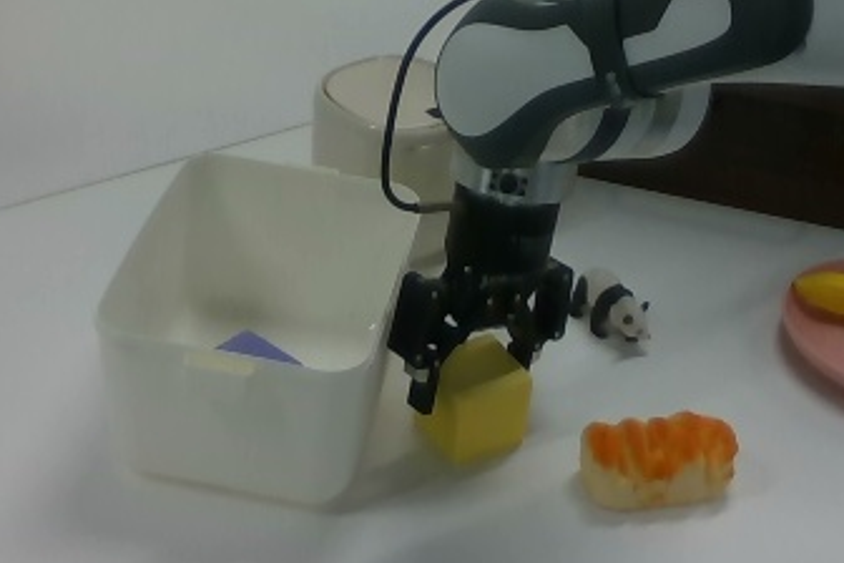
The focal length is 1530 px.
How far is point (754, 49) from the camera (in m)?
0.75
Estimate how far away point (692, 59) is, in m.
0.77
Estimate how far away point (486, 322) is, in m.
1.08
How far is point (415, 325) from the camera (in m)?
1.04
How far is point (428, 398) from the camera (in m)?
1.07
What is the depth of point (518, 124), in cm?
86.0
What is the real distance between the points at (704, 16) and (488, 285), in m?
0.35
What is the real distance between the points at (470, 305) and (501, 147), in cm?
21.1
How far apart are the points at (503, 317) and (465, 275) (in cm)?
5.5
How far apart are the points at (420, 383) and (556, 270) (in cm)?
13.2
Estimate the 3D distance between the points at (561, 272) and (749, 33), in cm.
38.2
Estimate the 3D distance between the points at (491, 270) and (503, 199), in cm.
4.9
